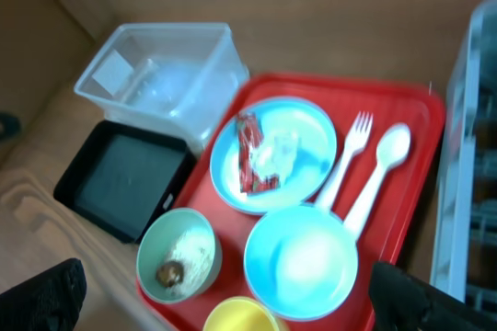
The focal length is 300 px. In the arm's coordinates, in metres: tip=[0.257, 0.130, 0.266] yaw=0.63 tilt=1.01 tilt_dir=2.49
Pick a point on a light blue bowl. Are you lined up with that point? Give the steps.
Light blue bowl: at (302, 302)
Going straight down, the gripper lands at: (329, 313)
Gap right in the picture ≈ -0.031 m
Gap up in the picture ≈ 0.013 m
Picture right, in the arm's axes = (cos(yaw), sin(yaw)) = (cos(0.63), sin(0.63)) = (0.808, 0.589)
Picture up, in the arm's axes = (-sin(yaw), cos(yaw)) = (-0.589, 0.808)
Move = gap right × picture right + gap up × picture up = -0.031 × (0.808, 0.589) + 0.013 × (-0.589, 0.808) = (-0.033, -0.008) m
New position = tip + move = (0.257, 0.130) + (-0.033, -0.008) = (0.224, 0.122) m
Distance to move = √((-0.033)² + (-0.008)²) = 0.034 m
Lined up (within 0.02 m)? 0.034 ≥ 0.02, so no
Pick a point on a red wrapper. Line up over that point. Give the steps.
Red wrapper: at (253, 185)
Going straight down, the gripper lands at: (329, 313)
Gap right in the picture ≈ -0.082 m
Gap up in the picture ≈ 0.164 m
Picture right, in the arm's axes = (cos(yaw), sin(yaw)) = (cos(0.63), sin(0.63)) = (0.808, 0.589)
Picture up, in the arm's axes = (-sin(yaw), cos(yaw)) = (-0.589, 0.808)
Move = gap right × picture right + gap up × picture up = -0.082 × (0.808, 0.589) + 0.164 × (-0.589, 0.808) = (-0.163, 0.084) m
New position = tip + move = (0.257, 0.130) + (-0.163, 0.084) = (0.094, 0.214) m
Distance to move = √((-0.163)² + 0.084²) = 0.183 m
Lined up to begin with (within 0.02 m)? 0.183 ≥ 0.02, so no
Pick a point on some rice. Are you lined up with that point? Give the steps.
Rice: at (191, 248)
Going straight down, the gripper lands at: (329, 313)
Gap right in the picture ≈ -0.177 m
Gap up in the picture ≈ 0.085 m
Picture right, in the arm's axes = (cos(yaw), sin(yaw)) = (cos(0.63), sin(0.63)) = (0.808, 0.589)
Picture up, in the arm's axes = (-sin(yaw), cos(yaw)) = (-0.589, 0.808)
Move = gap right × picture right + gap up × picture up = -0.177 × (0.808, 0.589) + 0.085 × (-0.589, 0.808) = (-0.193, -0.036) m
New position = tip + move = (0.257, 0.130) + (-0.193, -0.036) = (0.064, 0.094) m
Distance to move = √((-0.193)² + (-0.036)²) = 0.196 m
Lined up (within 0.02 m)? 0.196 ≥ 0.02, so no
